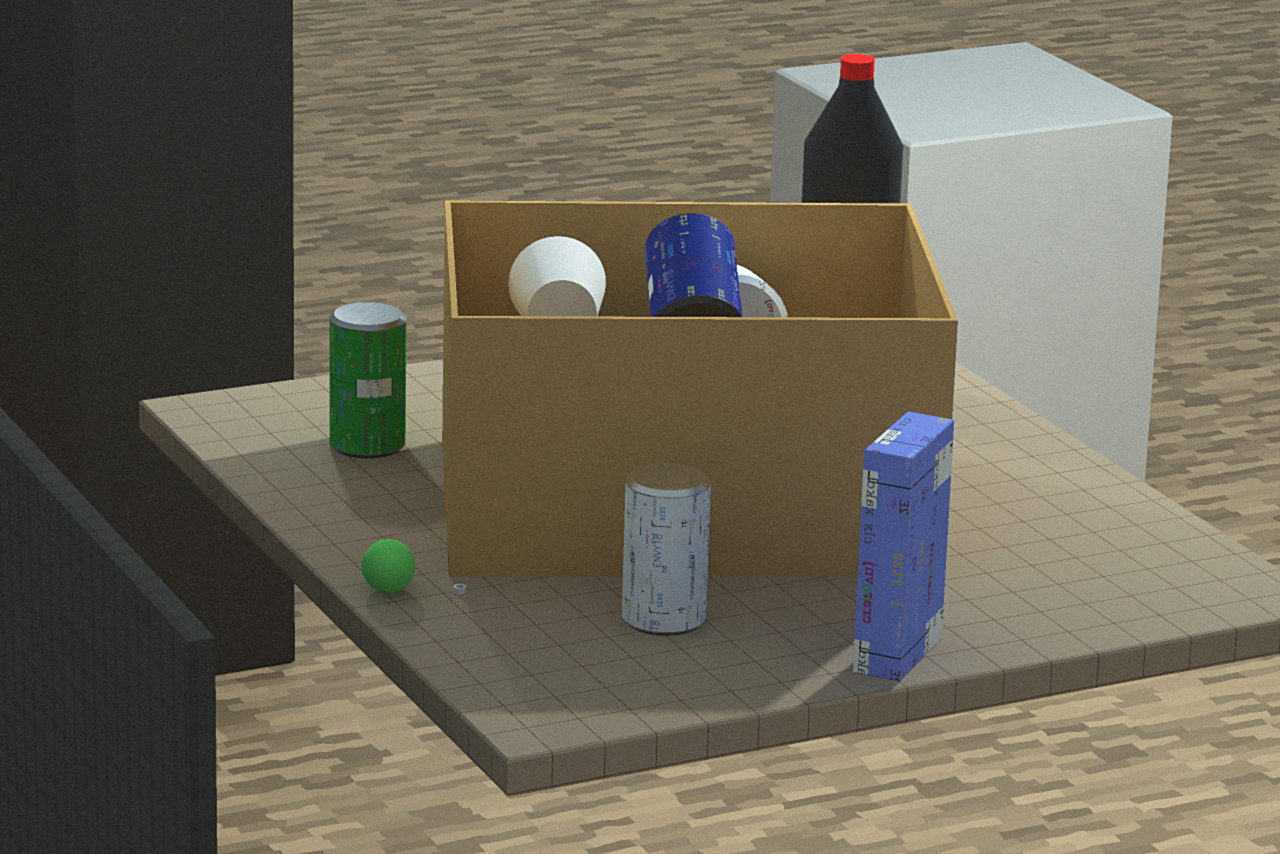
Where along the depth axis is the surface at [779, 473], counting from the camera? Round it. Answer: The picture puts the surface at [779, 473] at a depth of 3.3 m.
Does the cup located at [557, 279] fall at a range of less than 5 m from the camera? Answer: Yes.
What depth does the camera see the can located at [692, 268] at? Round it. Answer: The distance between the lens and the can located at [692, 268] is 3.4 m.
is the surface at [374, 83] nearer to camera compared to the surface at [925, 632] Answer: No.
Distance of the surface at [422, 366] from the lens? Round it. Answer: From the look of it, the surface at [422, 366] is 3.8 m from the camera.
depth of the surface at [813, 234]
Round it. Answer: From where the picture was taken, the surface at [813, 234] is about 3.6 m away.
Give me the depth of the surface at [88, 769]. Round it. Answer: The distance between the lens and the surface at [88, 769] is 3.1 m.
